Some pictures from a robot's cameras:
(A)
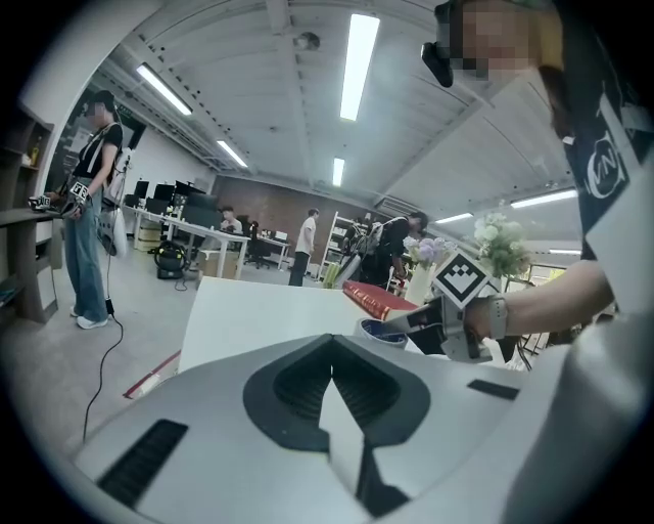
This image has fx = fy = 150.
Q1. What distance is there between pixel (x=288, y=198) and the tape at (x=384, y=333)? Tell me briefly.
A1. They're about 4.78 metres apart.

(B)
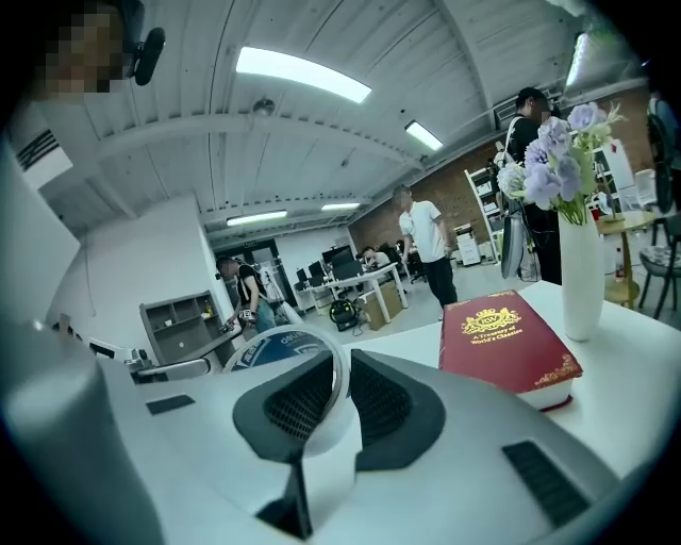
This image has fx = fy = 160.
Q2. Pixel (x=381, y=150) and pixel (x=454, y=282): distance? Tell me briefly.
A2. Around 2.78 metres.

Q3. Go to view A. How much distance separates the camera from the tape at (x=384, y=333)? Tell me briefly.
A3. Maybe 0.25 metres.

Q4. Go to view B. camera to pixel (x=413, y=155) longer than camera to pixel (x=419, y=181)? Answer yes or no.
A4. no

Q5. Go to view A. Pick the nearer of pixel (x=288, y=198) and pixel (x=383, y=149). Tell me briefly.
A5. Pixel (x=383, y=149) is nearer the lens.

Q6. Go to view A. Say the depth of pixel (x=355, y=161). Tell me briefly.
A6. 2.94 metres, roughly.

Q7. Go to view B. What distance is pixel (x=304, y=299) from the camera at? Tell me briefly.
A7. Looks like 4.78 metres.

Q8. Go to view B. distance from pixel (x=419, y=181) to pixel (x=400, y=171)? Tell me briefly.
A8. ~0.59 metres

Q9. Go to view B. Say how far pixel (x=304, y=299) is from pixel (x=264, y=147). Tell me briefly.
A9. ~3.95 metres

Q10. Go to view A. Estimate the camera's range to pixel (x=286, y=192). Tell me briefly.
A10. The camera is 4.37 metres from pixel (x=286, y=192).

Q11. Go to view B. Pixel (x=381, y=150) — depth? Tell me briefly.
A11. Roughly 2.49 metres from the viewpoint.

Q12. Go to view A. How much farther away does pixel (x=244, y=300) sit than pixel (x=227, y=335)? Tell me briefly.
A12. It's 0.13 metres farther away.

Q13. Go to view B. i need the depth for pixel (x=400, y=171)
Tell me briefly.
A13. About 3.74 metres from the camera.

